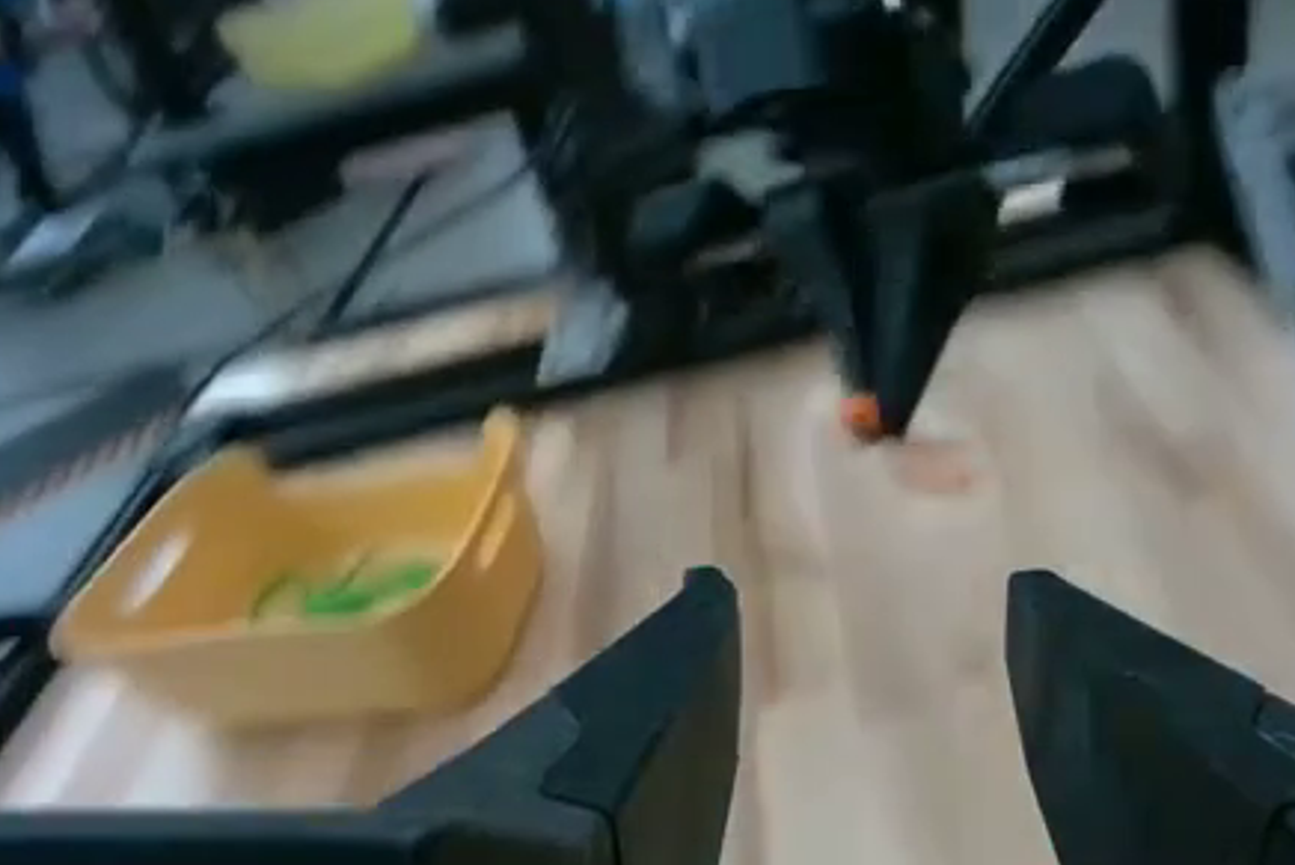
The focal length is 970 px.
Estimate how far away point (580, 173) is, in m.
0.539
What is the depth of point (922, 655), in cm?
41.3
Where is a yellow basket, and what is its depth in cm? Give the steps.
Position in the image: (295, 655)
Edge pixels: (60, 618), (539, 550)
Apparent size = sqrt((539 - 60)**2 + (618 - 550)**2) = 484 px
Physical size ~ 21.8 cm
Depth = focal length * physical size / apparent size = 970 * 21.8 / 484 = 43.7 cm
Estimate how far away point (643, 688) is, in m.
0.076
